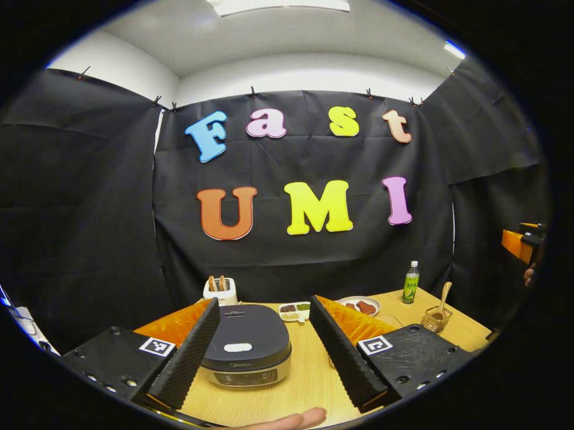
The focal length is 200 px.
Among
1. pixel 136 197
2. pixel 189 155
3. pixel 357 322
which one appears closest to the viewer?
pixel 357 322

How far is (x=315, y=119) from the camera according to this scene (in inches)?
36.18

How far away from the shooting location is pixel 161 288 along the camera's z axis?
2.684ft

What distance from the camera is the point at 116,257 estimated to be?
1.935 ft

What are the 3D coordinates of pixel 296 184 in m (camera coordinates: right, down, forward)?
(0.046, -0.168, 0.909)

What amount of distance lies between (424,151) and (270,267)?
114.4 centimetres

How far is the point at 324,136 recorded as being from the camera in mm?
916

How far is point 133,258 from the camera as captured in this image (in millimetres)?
687

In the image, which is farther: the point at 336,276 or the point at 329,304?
the point at 336,276

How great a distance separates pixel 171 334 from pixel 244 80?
4.952 feet

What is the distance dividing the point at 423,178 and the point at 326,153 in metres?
0.583

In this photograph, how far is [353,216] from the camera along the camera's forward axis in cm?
90.9

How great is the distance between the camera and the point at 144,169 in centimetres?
79.8

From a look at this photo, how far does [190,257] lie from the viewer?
0.861m

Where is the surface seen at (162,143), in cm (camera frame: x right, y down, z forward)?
(-73.8, -49.8, 89.3)

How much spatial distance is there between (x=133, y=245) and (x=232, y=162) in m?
0.705

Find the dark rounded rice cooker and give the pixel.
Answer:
[246,352]

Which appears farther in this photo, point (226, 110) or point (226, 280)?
point (226, 110)
